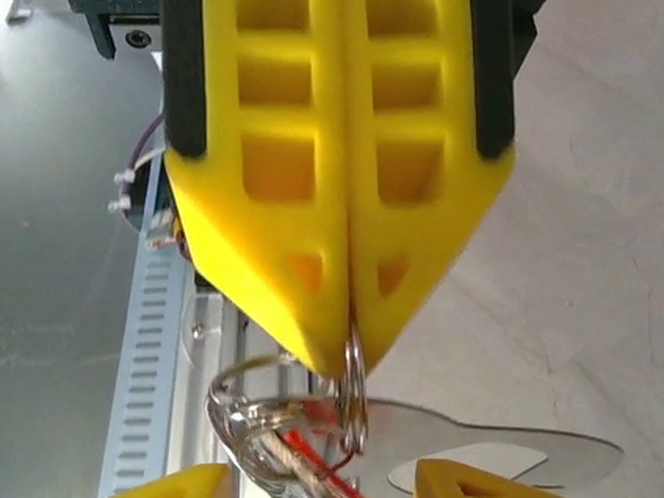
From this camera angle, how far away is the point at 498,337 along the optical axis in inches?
16.35

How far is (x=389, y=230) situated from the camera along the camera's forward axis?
8.5 cm

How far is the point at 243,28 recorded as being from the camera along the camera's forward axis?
0.087m

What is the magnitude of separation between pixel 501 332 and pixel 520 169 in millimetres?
147

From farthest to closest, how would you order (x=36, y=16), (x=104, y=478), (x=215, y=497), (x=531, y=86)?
(x=36, y=16) → (x=531, y=86) → (x=104, y=478) → (x=215, y=497)

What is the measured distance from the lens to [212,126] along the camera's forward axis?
3.28 inches

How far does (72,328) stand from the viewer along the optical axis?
430 millimetres

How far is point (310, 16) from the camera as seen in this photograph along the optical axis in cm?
8.6

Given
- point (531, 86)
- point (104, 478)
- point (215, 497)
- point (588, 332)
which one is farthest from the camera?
point (531, 86)

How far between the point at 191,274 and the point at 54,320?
0.338 ft

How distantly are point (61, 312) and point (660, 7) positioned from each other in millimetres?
604

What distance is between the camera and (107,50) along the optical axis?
0.135 meters

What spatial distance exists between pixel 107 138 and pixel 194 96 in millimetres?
489

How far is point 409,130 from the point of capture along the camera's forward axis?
87mm

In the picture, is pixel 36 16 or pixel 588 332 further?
pixel 36 16

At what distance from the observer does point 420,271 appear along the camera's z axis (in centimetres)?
8.7

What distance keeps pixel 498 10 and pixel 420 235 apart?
3.5cm

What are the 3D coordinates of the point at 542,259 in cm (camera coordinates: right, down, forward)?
(15.2, 0.8, 44.8)

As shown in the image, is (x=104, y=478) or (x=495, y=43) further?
(x=104, y=478)

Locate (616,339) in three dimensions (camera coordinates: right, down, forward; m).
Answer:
(0.189, 0.060, 0.411)

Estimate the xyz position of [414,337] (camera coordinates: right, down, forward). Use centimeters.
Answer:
(5.5, 6.0, 41.8)

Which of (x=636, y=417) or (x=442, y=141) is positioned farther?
(x=636, y=417)

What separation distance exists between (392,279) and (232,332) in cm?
35.0
